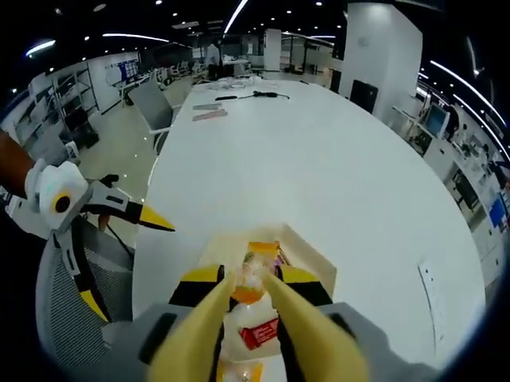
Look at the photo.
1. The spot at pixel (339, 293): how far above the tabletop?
roughly 0 inches
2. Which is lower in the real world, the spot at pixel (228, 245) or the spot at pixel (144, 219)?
the spot at pixel (228, 245)
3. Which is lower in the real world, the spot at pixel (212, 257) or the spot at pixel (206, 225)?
the spot at pixel (206, 225)
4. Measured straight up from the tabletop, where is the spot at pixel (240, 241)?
roughly 1 inch
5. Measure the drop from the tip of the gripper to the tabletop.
roughly 5 inches
